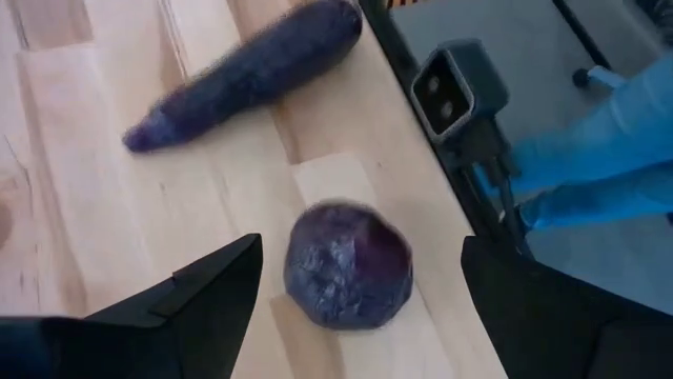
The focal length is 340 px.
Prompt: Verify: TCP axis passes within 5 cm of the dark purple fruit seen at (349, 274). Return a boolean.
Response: true

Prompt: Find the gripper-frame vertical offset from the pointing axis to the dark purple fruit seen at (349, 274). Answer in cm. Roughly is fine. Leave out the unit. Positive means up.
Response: -3

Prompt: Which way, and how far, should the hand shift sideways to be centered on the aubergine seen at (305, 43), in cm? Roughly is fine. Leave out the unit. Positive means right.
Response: -3

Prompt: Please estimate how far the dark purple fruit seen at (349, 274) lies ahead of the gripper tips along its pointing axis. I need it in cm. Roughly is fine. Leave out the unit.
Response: 3

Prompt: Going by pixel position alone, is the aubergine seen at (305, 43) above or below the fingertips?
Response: above

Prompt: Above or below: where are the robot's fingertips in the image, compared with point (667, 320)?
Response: above

